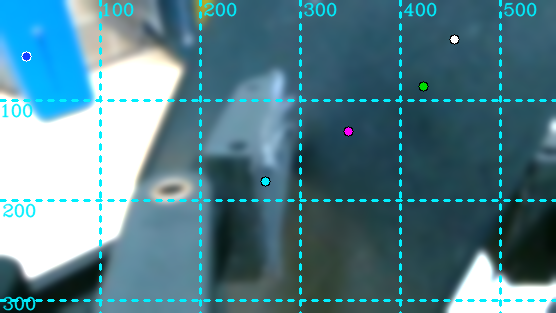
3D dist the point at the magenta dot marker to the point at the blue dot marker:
18 centimeters.
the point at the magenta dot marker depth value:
10 centimeters.
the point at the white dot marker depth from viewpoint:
8 centimeters.
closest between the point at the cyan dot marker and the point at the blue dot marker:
The point at the cyan dot marker.
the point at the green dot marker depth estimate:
8 centimeters.
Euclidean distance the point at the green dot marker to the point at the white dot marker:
1 centimeter.
